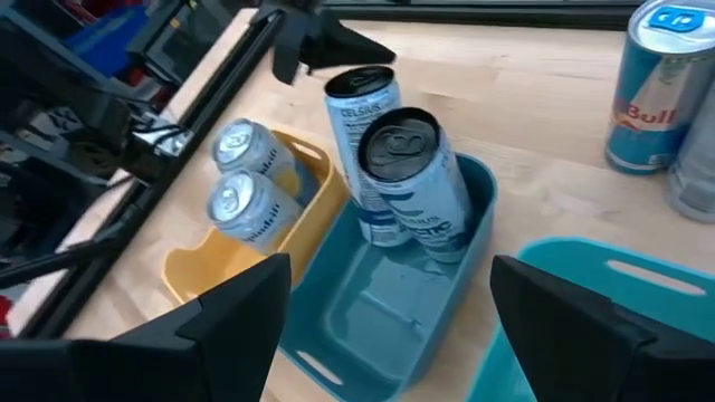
With the gripper as reference, the blue-marked can seen at column 406, row 155 sits to the right.
From the hand camera's perspective, the teal tray seen at column 375, row 297 is offset from the gripper centerline by 6.0 inches down.
For the fingertips to be even with the blue-marked can seen at column 406, row 155, the arm must advance 4.7 inches.
The camera sees the teal tray seen at column 375, row 297 at a depth of 13.8 inches.
